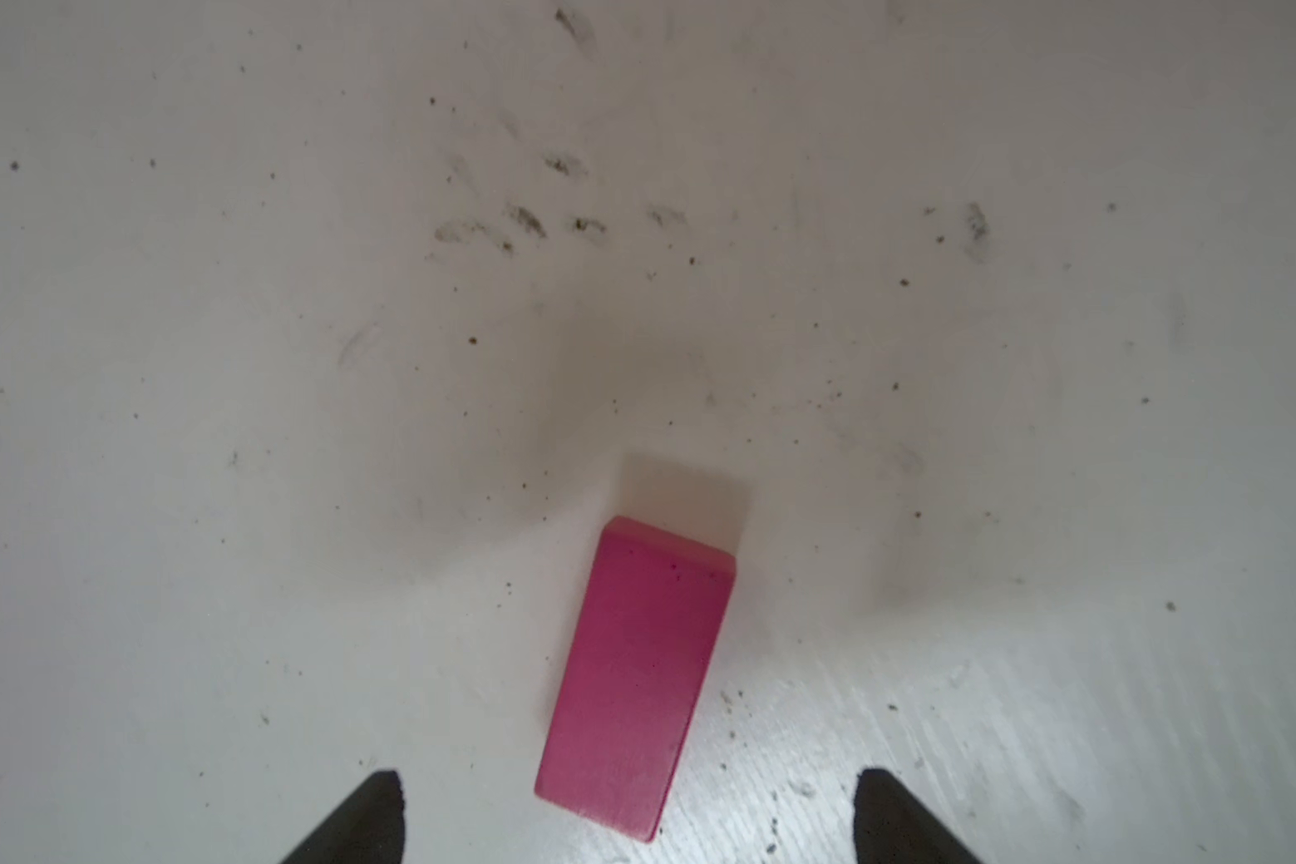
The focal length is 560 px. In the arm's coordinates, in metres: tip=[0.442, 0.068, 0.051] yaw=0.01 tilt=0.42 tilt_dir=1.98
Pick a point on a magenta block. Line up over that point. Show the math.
Magenta block: pixel (637, 678)
Going straight down, the gripper lands at: (645, 732)
Offset right in the picture ≈ -0.002 m
Offset up in the picture ≈ 0.010 m
Picture right, in the arm's axes = (cos(yaw), sin(yaw)) = (cos(0.01), sin(0.01)) = (1.000, 0.010)
Picture up, in the arm's axes = (-sin(yaw), cos(yaw)) = (-0.010, 1.000)
Move = offset right × picture right + offset up × picture up = -0.002 × (1.000, 0.010) + 0.010 × (-0.010, 1.000) = (-0.002, 0.010) m
New position = tip + move = (0.442, 0.068) + (-0.002, 0.010) = (0.440, 0.078) m
Length of the move = √((-0.002)² + 0.010²) = 0.010 m
Already lined up (within 0.02 m)? 0.010 < 0.02, so yes
